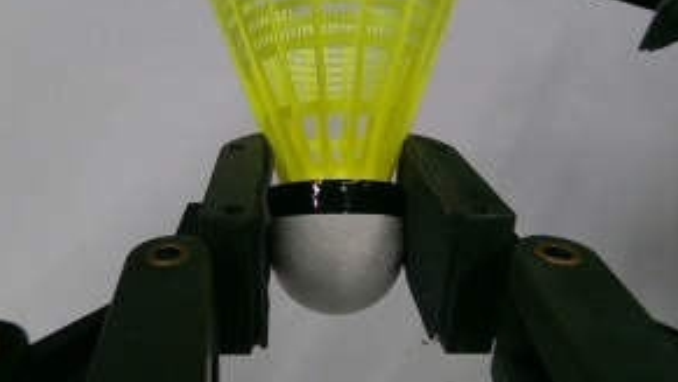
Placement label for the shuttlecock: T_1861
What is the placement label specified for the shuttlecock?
T_1861

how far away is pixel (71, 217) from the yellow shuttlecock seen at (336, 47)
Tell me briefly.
Roughly 170 millimeters.

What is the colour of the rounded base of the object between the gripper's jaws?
White or light grey.

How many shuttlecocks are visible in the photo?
One shuttlecock.

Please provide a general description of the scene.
A dark two-jawed gripper is positioned around the base of a shuttlecock with a bright yellow skirt. A plain grey surface fills the background, and part of a dark object is visible at the upper right edge.

